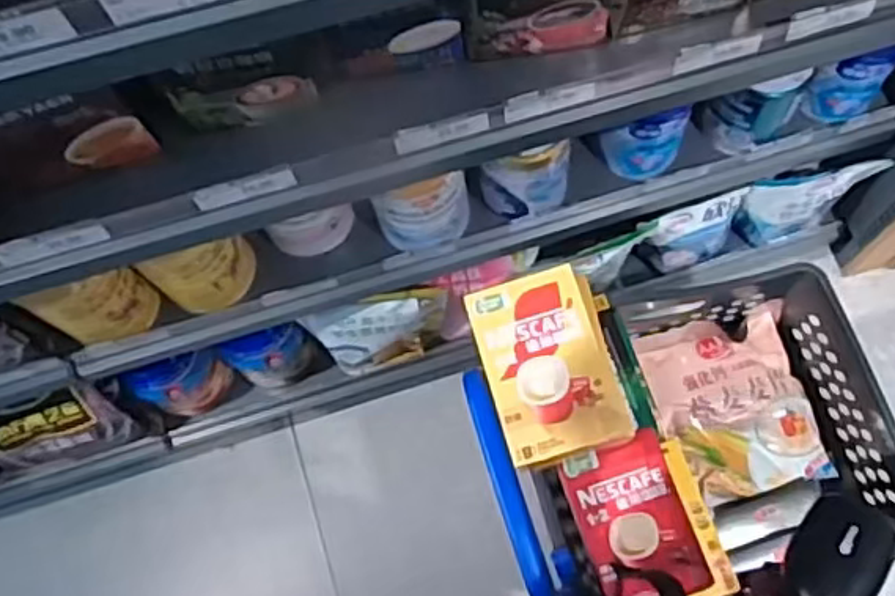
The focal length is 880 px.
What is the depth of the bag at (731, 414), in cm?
120.1
